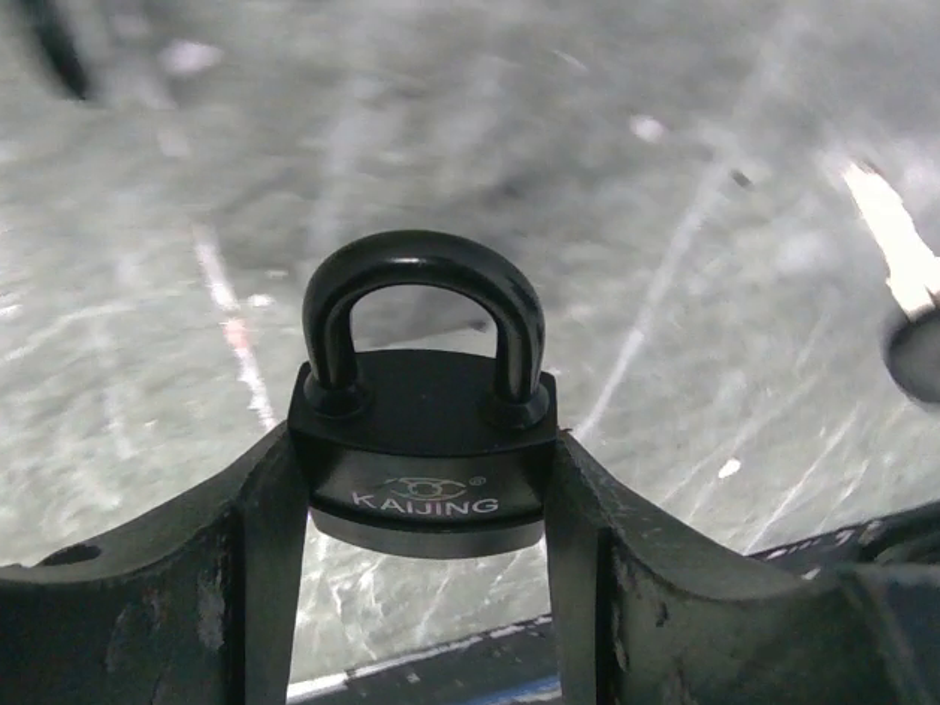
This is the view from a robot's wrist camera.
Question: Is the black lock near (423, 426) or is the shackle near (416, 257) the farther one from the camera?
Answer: black lock

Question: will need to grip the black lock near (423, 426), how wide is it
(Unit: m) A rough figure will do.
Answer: 0.05

